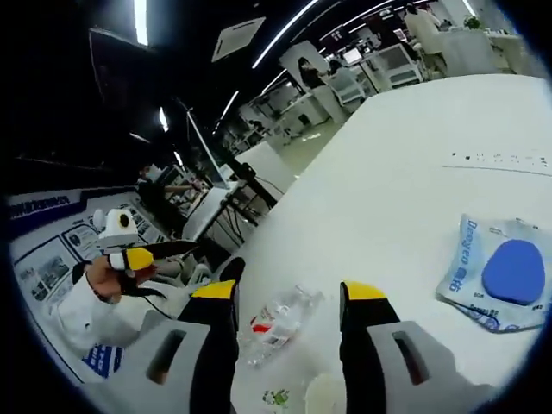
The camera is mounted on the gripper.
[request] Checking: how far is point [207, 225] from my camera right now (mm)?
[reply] 448 mm
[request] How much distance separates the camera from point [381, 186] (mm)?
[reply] 329 mm
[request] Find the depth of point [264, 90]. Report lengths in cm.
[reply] 471.8 cm
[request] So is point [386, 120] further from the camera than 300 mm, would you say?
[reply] yes
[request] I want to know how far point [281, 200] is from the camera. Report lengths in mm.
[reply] 591 mm
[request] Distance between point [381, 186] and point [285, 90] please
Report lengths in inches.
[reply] 217.8 in
